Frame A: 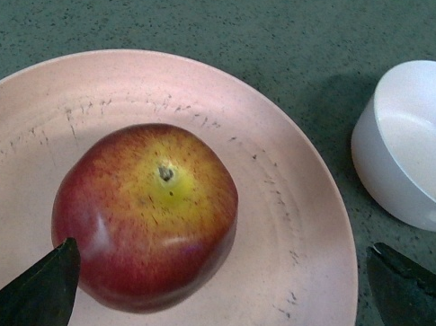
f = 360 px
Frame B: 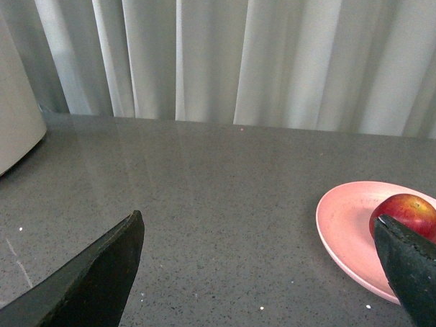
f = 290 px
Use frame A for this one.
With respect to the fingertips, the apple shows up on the left side of the frame.
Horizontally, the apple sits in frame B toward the right.
